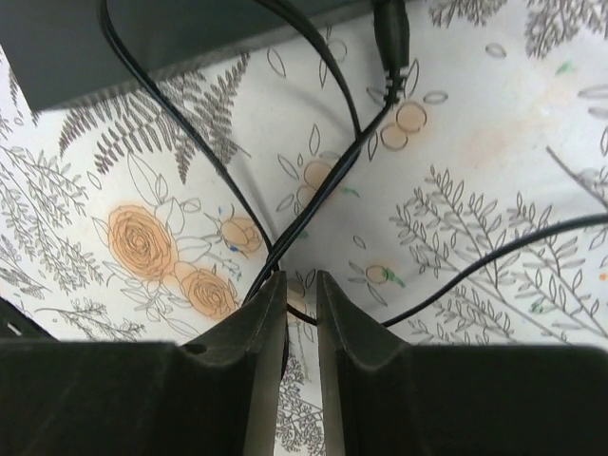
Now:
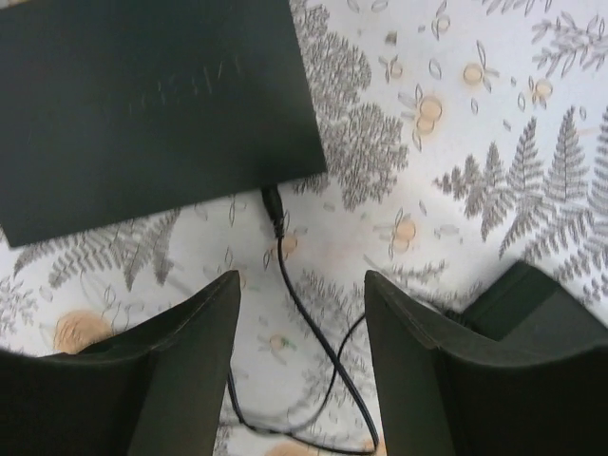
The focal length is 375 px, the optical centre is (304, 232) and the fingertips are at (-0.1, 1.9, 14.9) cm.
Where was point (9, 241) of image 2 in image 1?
[27, 101]
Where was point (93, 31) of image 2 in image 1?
out of view
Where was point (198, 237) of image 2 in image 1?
[271, 107]
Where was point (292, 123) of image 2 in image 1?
out of view
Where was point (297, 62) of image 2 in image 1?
out of view
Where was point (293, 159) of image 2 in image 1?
out of view
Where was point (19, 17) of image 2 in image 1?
out of view
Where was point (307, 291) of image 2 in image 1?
[433, 202]
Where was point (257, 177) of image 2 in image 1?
out of view
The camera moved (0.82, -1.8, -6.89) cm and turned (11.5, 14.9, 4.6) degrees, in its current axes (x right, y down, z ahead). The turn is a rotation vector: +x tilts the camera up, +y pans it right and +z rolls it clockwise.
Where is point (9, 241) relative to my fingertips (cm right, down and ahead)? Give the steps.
In image 1: (27, 101)
Lens distortion: small
Without the rotation = (27, 101) rotated by (-11.5, -14.9, -4.6) degrees = (-153, 188)
Shift in x = -153 - 9 = -162 px
Pixels from centre = -153 - 304 = -457 px
Depth = (focal length · move right - pixels from centre · move ahead) / shift = (375 · 0.82 - (-457) · (-6.89)) / (-162) = (307.5 - 3148.73) / (-162) = -2841.23 / (-162) = 17.5 cm
Right of the camera ≈ -14.0 cm
Down from the camera ≈ 0.4 cm
Offset = (right, down, depth) - fingertips = (-14.0, 0.4, 17.5) - (-0.1, 1.9, 14.9) = (-13.9, -1.5, 2.6) cm
Between the fingers? no
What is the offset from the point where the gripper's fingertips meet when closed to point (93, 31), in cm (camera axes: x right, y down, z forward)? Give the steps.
In image 1: out of view, so can't triangulate
Depth ≈ 15.4 cm
Right of the camera ≈ -8.8 cm
Down from the camera ≈ -8.4 cm
Offset = (right, down, depth) - fingertips = (-8.8, -8.4, 15.4) - (-0.1, 1.9, 14.9) = (-8.7, -10.3, 0.5) cm
Between the fingers? no
